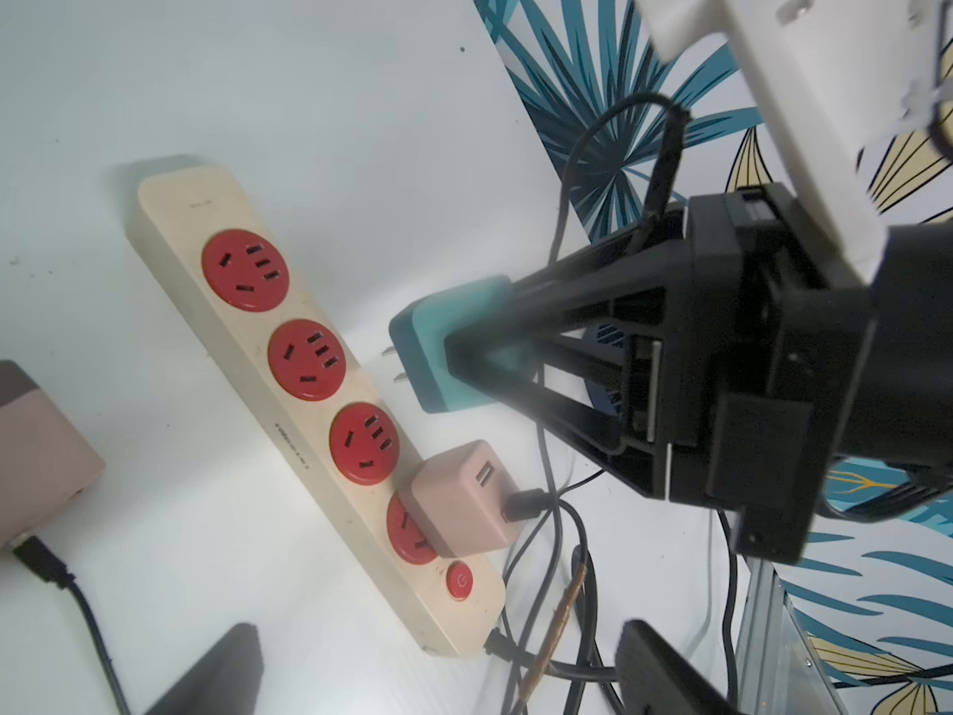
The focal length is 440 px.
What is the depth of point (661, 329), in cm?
10.6
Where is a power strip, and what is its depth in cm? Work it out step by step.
Pixel: (204, 244)
Edge pixels: (158, 175), (486, 638)
Size in pixels = √((486 - 158)² + (638 - 175)²) = 567 px
Physical size ≈ 24.8 cm
Depth = focal length × physical size / size in pixels = 440 × 24.8 / 567 = 19.2 cm
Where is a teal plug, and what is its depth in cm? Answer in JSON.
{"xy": [423, 326], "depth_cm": 16.3}
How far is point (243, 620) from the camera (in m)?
0.183
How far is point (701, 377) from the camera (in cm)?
10.5
